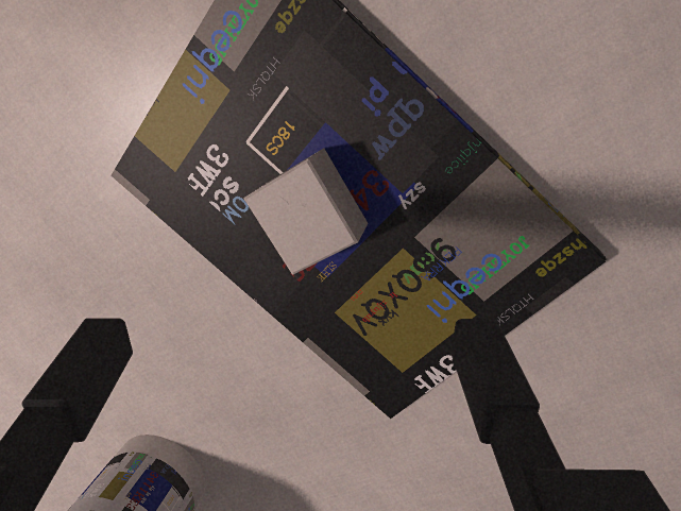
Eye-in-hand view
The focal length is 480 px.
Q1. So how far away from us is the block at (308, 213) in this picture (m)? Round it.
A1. 0.18 m.

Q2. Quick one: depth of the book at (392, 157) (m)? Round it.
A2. 0.19 m.

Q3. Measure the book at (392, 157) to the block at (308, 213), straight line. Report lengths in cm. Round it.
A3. 4 cm.

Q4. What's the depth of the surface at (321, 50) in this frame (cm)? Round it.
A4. 18 cm.

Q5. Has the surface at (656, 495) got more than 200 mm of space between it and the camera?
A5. Nope.

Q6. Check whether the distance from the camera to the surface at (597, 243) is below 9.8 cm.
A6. Nope.

